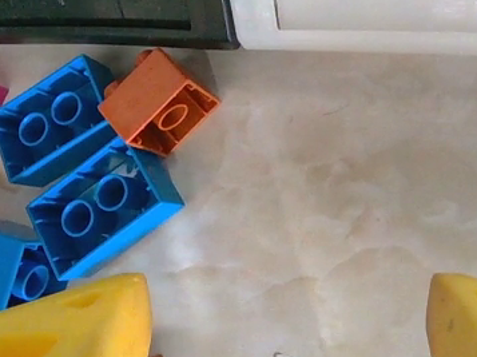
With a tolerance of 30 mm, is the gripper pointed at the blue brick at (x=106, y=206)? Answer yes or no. no
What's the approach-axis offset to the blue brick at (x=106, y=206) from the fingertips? I'd say 8.6 cm.
